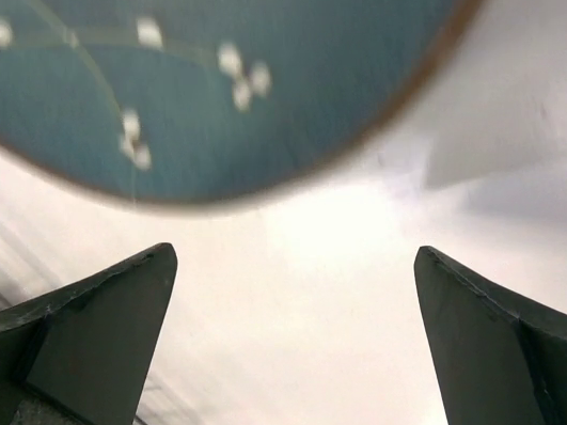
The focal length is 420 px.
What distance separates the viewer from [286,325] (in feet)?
0.774

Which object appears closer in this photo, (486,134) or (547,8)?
(547,8)

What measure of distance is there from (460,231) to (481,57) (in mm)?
69

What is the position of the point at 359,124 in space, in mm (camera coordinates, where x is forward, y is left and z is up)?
(112, -21, 24)

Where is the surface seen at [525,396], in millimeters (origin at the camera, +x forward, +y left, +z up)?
(71, -42, -32)

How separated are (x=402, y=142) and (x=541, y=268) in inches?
3.09

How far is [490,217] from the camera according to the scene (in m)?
0.157

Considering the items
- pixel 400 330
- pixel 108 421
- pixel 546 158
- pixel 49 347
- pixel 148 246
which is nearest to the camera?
pixel 49 347

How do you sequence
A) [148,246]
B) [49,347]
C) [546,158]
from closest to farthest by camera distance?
[49,347] → [546,158] → [148,246]

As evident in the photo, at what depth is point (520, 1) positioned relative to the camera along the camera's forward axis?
0.115 m

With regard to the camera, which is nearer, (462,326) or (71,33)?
(462,326)

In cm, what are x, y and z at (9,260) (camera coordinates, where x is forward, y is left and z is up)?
(28.8, 18.2, -3.1)

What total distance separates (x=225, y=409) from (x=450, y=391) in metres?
0.245

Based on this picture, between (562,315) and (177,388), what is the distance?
296 mm

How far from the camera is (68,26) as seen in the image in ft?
0.472

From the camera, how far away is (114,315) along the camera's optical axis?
0.108m

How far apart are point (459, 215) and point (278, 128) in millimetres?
84

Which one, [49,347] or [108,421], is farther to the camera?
[108,421]

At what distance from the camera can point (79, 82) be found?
15.0cm

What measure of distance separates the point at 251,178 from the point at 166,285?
1.84 inches

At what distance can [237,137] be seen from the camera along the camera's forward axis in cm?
13.4

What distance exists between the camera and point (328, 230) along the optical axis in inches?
7.36

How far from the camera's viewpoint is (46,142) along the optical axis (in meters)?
0.158
